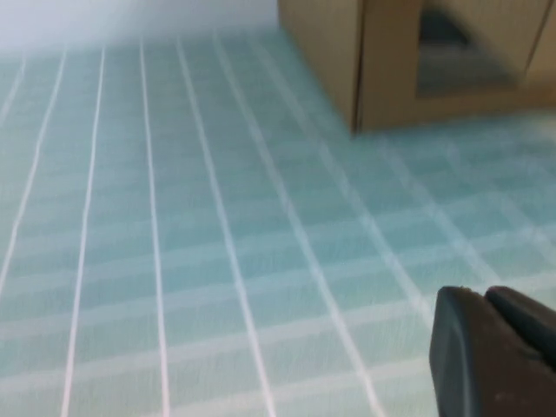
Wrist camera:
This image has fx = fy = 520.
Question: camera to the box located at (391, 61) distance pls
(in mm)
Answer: 400 mm

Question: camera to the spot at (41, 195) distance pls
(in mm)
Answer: 392 mm

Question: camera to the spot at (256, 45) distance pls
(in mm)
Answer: 621 mm

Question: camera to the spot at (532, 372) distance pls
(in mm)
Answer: 76 mm

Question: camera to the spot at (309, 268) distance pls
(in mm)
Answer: 316 mm

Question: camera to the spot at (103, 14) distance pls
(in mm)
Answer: 617 mm

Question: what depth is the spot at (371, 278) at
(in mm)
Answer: 307 mm

